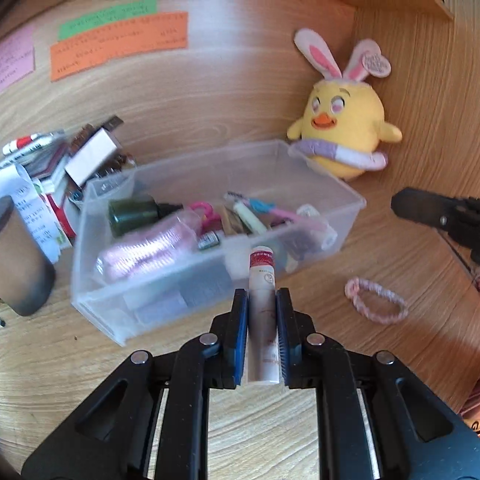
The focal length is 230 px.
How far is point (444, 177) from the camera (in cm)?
26.8
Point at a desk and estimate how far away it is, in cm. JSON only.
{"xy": [374, 301], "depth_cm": 20.8}
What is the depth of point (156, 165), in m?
0.229
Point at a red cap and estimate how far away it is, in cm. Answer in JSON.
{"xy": [261, 257], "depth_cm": 13.8}
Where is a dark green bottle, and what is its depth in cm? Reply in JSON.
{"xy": [130, 216], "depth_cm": 21.2}
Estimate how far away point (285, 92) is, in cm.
35.1
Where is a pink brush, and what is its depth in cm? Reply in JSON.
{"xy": [145, 251], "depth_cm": 13.3}
